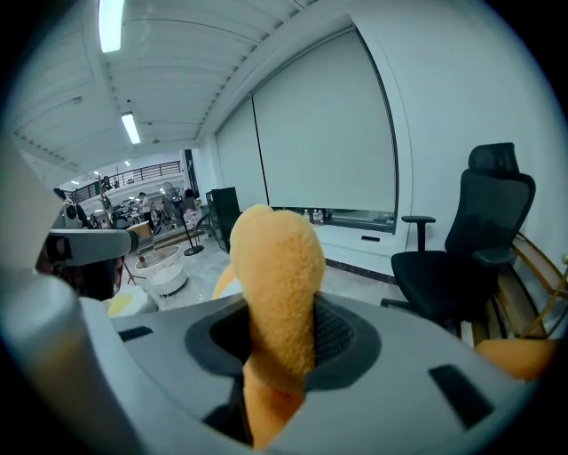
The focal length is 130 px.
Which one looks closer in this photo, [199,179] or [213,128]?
[213,128]

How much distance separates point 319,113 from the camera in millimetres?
1106

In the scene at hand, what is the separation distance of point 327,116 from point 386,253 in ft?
4.456

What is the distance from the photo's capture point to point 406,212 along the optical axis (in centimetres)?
75.6

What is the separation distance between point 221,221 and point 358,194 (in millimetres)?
1843

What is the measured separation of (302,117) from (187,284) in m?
2.350

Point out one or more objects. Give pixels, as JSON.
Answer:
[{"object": "thick orange lobe", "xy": [277, 292]}]

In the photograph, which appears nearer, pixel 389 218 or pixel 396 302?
pixel 396 302

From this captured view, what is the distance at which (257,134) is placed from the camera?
1.820 m

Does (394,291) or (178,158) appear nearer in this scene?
(394,291)

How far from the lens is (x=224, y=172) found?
299.8 centimetres

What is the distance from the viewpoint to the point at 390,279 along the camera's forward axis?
944 mm

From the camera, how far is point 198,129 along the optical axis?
281.8 centimetres

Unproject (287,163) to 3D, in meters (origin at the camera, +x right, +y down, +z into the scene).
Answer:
(0.069, -0.760, 1.609)

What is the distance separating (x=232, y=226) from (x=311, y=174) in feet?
4.684

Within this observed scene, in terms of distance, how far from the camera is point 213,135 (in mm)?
2817

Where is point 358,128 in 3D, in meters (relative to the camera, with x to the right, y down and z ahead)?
(0.658, -0.834, 0.933)

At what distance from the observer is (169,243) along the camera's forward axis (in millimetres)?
2862
